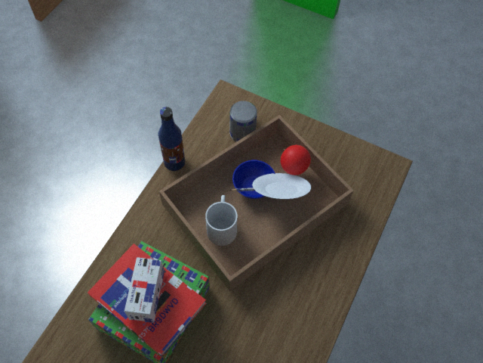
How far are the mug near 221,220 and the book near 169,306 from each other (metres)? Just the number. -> 0.3
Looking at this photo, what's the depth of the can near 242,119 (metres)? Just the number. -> 1.4
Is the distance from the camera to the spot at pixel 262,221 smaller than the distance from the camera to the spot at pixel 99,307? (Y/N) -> N
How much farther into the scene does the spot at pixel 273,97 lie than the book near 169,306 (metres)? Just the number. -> 1.5
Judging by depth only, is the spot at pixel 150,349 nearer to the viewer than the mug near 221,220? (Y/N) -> Y
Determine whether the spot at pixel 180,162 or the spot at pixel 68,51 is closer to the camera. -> spot at pixel 180,162
